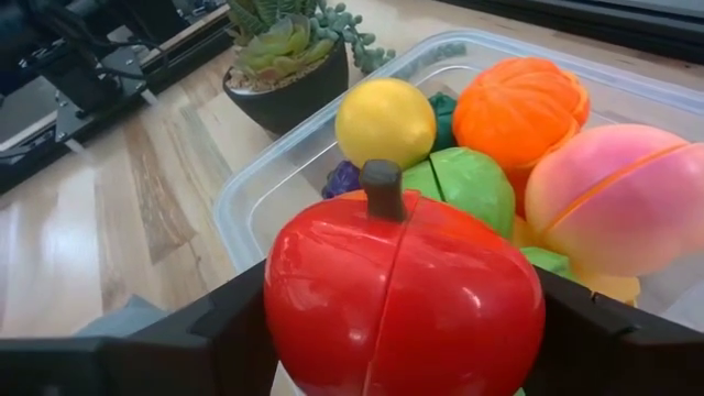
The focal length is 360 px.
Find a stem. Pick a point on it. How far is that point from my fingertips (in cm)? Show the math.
Where the fingertips would meet: pixel (388, 260), depth: about 10.9 cm
Stem: pixel (383, 188), depth: about 6.5 cm
Ahead = object depth - fingertip depth = 6.5 - 10.9 = -4.4 cm
Right of the fingertips: about -0.5 cm
Down from the fingertips: about -2.1 cm
Total distance = sqrt(ahead^2 + right^2 + down^2) = sqrt((-4.4)^2 + (-0.5)^2 + (-2.1)^2) = 4.9 cm
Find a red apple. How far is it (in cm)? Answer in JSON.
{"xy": [402, 292], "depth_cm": 5.7}
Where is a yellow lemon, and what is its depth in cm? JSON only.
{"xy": [384, 121], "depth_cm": 14.8}
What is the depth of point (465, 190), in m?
0.127
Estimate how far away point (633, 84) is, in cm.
13.7
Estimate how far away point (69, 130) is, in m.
0.427
